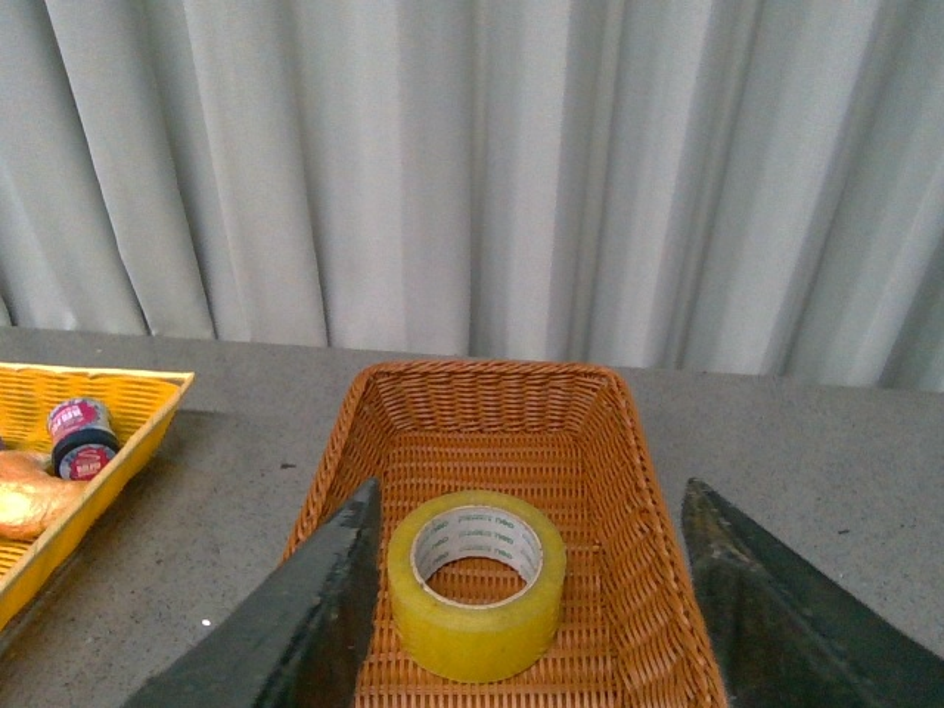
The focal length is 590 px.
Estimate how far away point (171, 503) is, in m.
0.49
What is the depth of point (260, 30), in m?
0.54
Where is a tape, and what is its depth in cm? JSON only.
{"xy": [472, 630], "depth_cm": 32.6}
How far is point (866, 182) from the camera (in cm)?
58.7
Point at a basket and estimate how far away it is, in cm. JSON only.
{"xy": [596, 472], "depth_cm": 49.1}
